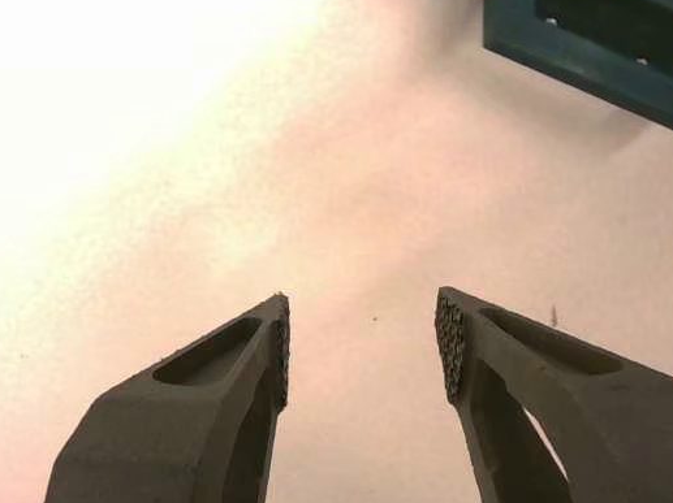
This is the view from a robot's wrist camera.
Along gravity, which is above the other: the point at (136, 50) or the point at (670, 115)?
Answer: point at (670, 115)
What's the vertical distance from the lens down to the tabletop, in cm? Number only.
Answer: 32.4
